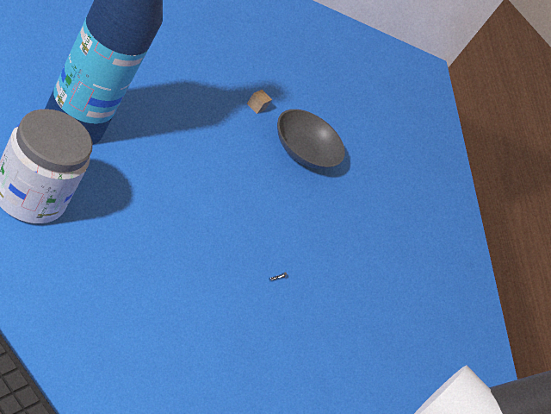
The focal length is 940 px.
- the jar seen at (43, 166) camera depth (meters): 0.95
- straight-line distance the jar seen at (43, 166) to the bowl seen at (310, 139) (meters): 0.49
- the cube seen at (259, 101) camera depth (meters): 1.32
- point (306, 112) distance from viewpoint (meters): 1.34
